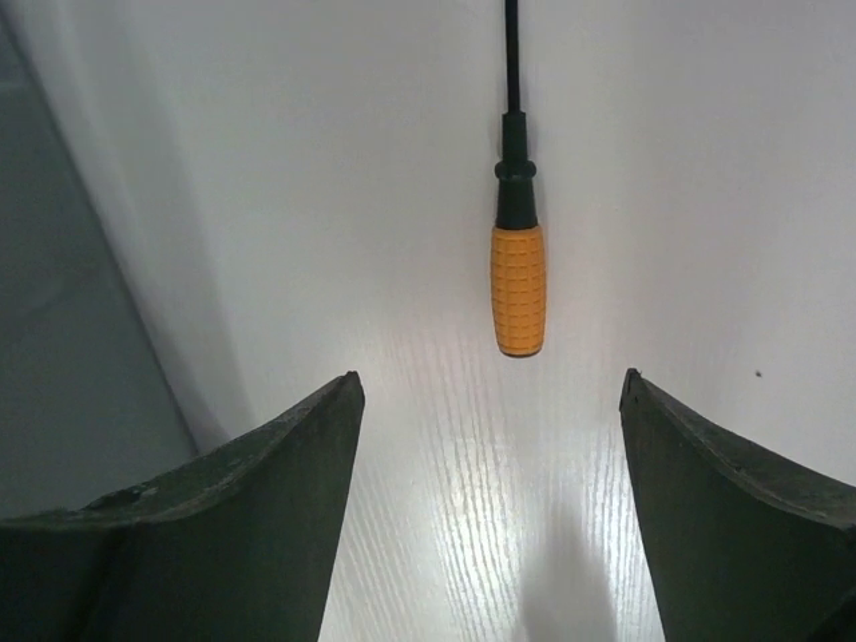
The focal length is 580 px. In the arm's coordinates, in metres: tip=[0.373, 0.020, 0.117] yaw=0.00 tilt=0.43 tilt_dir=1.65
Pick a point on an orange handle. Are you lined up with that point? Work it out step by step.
Orange handle: pixel (518, 244)
Where the gripper would land: (500, 268)
Gap right in the image: about 0.007 m
Gap up in the image: about 0.010 m
Image right, in the arm's axes = (cos(yaw), sin(yaw)) = (cos(0.00), sin(0.00)) = (1.000, 0.000)
Image up, in the arm's axes = (-sin(yaw), cos(yaw)) = (0.000, 1.000)
Move = gap right * image right + gap up * image up = 0.007 * (1.000, 0.000) + 0.010 * (0.000, 1.000) = (0.007, 0.010) m
New position = tip + move = (0.373, 0.020) + (0.007, 0.010) = (0.380, 0.030) m
Length of the move = sqrt(0.007^2 + 0.010^2) = 0.012 m
Lined up (within 0.02 m)? 0.012 < 0.02, so yes
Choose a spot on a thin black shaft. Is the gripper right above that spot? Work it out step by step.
Thin black shaft: pixel (514, 80)
Where the gripper would land: (500, 268)
Gap right in the image: about 0.005 m
Gap up in the image: about 0.067 m
Image right, in the arm's axes = (cos(yaw), sin(yaw)) = (cos(0.00), sin(0.00)) = (1.000, 0.000)
Image up, in the arm's axes = (-sin(yaw), cos(yaw)) = (0.000, 1.000)
Move = gap right * image right + gap up * image up = 0.005 * (1.000, 0.000) + 0.067 * (0.000, 1.000) = (0.005, 0.067) m
New position = tip + move = (0.373, 0.020) + (0.005, 0.067) = (0.378, 0.087) m
Length of the move = sqrt(0.005^2 + 0.067^2) = 0.067 m
Lined up (within 0.02 m)? 0.067 >= 0.02, so no
